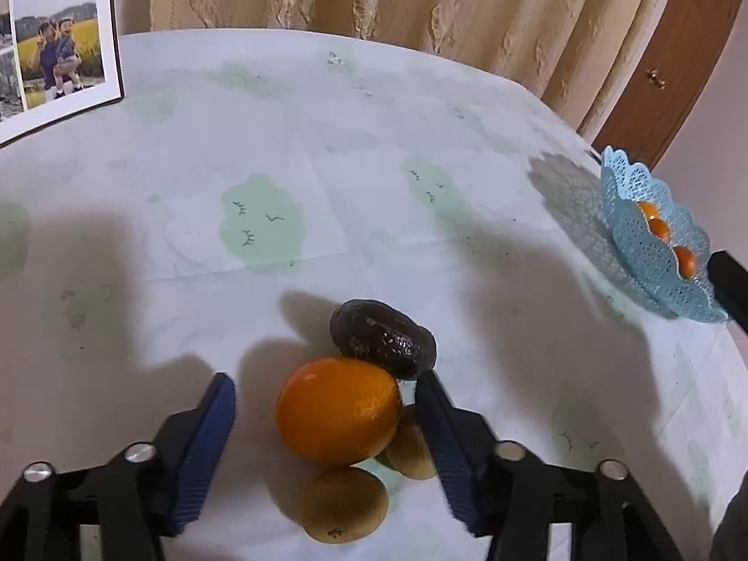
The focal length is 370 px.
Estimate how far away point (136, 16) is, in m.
0.45
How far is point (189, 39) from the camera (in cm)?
29.4
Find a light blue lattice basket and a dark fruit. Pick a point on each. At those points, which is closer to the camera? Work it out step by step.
Light blue lattice basket: pixel (627, 217), depth ≈ 21.5 cm
Dark fruit: pixel (367, 330), depth ≈ 12.2 cm
Compare the depths: 12.2 < 21.5
Closer to the camera: dark fruit
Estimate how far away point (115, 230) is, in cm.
16.6
